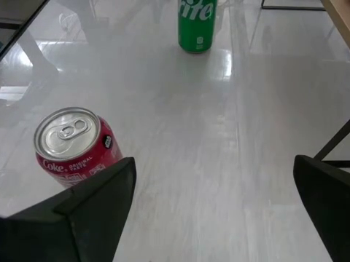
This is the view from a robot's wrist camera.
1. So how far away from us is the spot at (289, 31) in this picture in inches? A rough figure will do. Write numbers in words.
nineteen inches
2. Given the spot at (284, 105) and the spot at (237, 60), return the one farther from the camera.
the spot at (237, 60)
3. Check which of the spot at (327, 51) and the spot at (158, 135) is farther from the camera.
the spot at (327, 51)
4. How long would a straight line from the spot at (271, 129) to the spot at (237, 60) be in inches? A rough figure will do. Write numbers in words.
six inches
